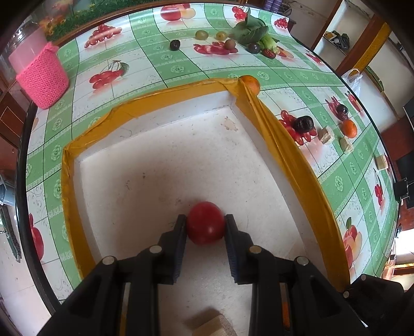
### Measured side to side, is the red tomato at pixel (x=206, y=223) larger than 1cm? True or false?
true

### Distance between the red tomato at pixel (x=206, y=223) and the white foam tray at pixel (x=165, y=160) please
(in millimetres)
~71mm

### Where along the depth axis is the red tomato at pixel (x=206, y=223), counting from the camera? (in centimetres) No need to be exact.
~10cm

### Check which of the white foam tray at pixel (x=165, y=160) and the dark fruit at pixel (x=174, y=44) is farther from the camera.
the dark fruit

